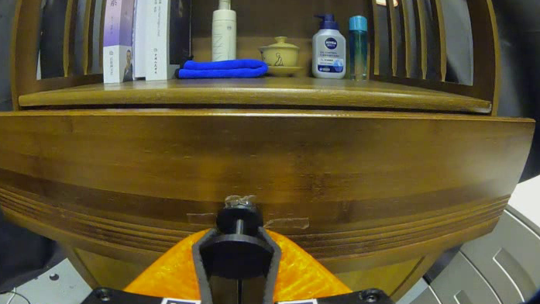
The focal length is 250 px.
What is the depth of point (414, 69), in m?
0.34
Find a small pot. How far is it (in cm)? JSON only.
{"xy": [280, 53], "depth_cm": 42.5}
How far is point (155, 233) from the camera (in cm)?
16.9
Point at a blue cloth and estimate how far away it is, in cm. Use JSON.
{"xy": [242, 67], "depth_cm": 37.6}
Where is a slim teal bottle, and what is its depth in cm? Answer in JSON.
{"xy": [356, 22], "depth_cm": 39.7}
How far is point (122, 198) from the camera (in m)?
0.16
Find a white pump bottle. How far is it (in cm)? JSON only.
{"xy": [225, 20], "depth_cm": 40.0}
